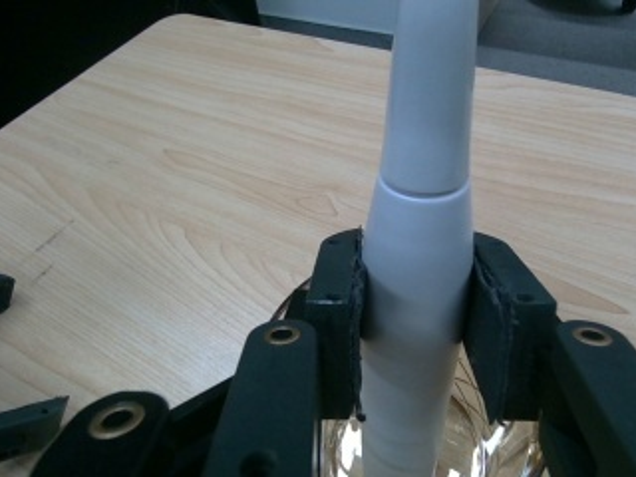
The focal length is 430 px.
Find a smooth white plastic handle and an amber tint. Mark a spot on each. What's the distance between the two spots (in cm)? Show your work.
Smooth white plastic handle: at (420, 199), depth: about 8.0 cm
Amber tint: at (470, 438), depth: about 18.4 cm
Difference in the image plane: about 9.8 cm
Depth difference = 18.4 - 8.0 = 10.4 cm
Straight-line distance = sqrt(difference in the image plane^2 + depth difference^2) = sqrt(9.8^2 + 10.4^2) = 14.3 cm
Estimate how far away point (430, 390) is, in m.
0.098
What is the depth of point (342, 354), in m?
0.076
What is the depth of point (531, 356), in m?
0.075
